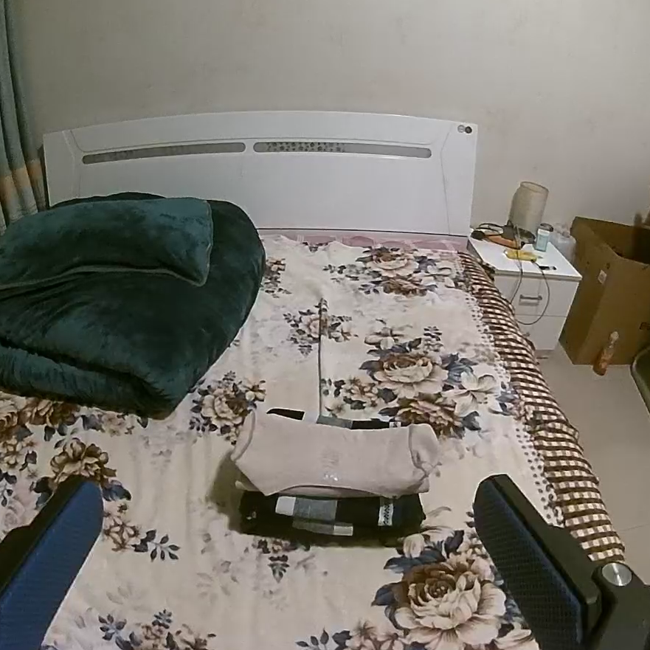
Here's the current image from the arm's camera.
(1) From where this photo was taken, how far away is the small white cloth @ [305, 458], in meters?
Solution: approximately 0.7 meters
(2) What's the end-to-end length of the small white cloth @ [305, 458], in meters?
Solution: approximately 0.3 meters
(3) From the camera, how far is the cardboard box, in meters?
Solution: approximately 1.5 meters
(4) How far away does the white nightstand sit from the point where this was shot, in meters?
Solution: approximately 1.6 meters
